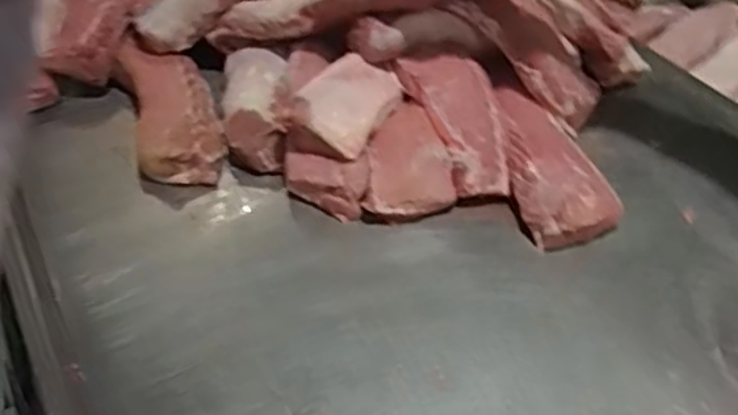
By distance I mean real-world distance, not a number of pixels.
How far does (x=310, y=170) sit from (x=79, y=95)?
0.451 meters

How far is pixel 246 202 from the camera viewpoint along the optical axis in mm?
1082

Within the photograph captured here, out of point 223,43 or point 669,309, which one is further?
point 223,43

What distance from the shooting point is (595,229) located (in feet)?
3.372

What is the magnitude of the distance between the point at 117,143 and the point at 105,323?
352 millimetres

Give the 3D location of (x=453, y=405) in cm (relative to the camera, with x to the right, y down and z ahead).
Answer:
(9.5, 22.1, 83.7)

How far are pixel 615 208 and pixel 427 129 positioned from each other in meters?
0.286

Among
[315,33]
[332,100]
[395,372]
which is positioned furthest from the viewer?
[315,33]

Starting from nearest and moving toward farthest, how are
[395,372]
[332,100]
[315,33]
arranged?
[395,372]
[332,100]
[315,33]

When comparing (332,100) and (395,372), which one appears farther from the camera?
(332,100)

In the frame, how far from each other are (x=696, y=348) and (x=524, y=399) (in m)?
0.230

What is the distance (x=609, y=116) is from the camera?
1287 millimetres

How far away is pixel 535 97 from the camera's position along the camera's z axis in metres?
1.175

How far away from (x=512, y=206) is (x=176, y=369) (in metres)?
0.519

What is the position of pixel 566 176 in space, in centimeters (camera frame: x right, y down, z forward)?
(27.5, -4.3, 104.3)

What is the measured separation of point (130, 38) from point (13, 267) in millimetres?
509

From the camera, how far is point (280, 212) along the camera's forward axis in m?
1.072

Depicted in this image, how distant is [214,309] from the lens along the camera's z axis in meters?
0.924

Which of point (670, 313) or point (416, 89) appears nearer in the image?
point (670, 313)

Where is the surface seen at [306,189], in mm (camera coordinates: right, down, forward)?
(-89, -25, 1069)

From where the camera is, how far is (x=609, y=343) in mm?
900

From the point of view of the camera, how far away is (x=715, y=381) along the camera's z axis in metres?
0.865

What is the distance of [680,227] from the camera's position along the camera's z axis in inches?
42.07
